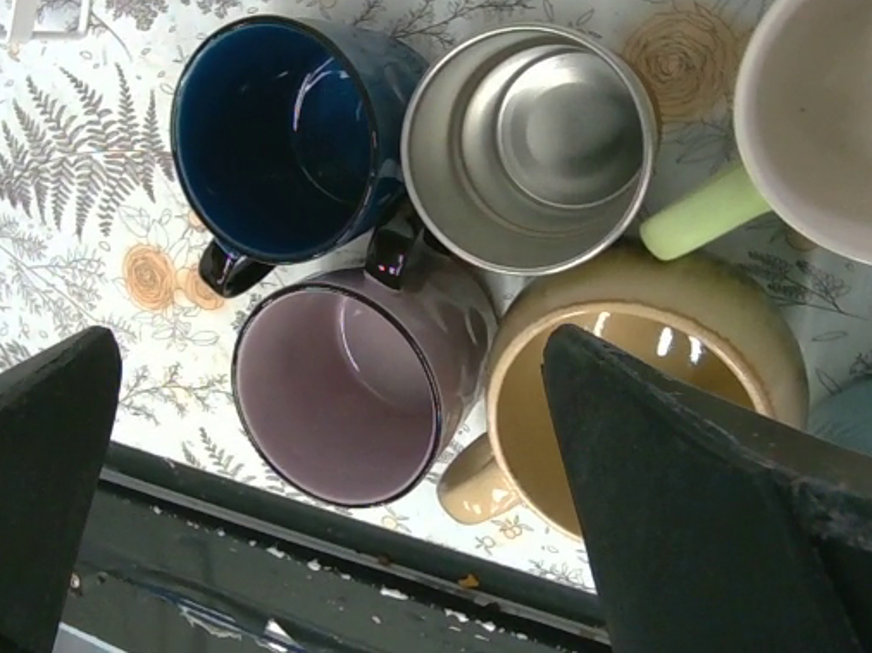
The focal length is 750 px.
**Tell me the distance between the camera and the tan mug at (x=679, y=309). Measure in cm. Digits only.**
21.4

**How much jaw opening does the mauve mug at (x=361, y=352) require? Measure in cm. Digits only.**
8.5

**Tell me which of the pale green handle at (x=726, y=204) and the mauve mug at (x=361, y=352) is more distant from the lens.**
mauve mug

